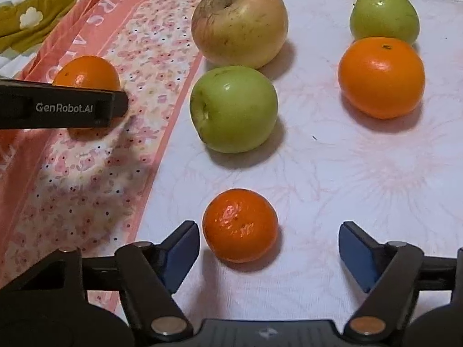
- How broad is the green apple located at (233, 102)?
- 51 millimetres
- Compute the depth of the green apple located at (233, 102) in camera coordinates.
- 183 millimetres
